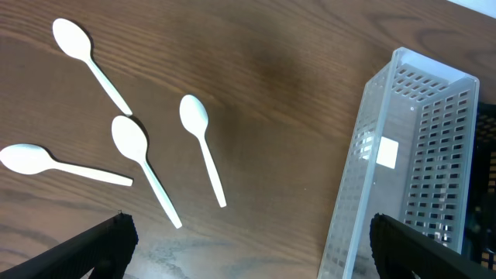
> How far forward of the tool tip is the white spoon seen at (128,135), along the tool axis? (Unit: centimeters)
The white spoon seen at (128,135): 23.8 cm.
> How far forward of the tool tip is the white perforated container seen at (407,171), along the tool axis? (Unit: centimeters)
The white perforated container seen at (407,171): 26.3 cm.
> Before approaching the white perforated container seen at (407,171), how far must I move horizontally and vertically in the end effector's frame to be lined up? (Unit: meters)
It's 0.249 m to the right and 0.147 m down.
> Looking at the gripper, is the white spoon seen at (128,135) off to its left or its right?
Left for the white spoon seen at (128,135).
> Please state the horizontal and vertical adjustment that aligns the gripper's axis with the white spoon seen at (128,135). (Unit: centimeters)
The sideways and vertical offset from the gripper's axis to the white spoon seen at (128,135) is 16.5 cm to the left and 7.3 cm down.
